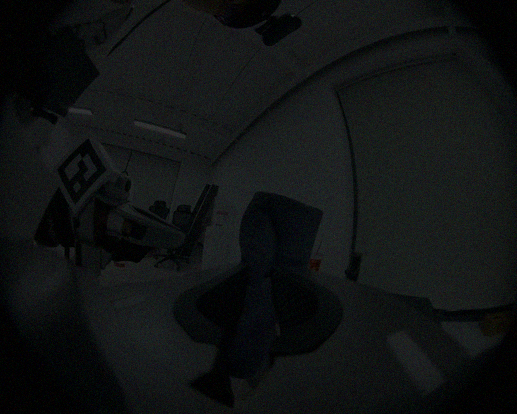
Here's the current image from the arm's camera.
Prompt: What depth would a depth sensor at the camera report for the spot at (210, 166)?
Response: 353.7 centimetres.

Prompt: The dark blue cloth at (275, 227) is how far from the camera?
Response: 11.2 centimetres.

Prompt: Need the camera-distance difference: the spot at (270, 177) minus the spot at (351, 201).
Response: 51.3 centimetres.

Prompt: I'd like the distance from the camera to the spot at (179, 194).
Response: 303.5 centimetres.

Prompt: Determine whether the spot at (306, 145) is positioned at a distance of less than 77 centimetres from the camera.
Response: No.

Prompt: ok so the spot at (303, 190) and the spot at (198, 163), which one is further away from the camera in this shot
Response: The spot at (198, 163).

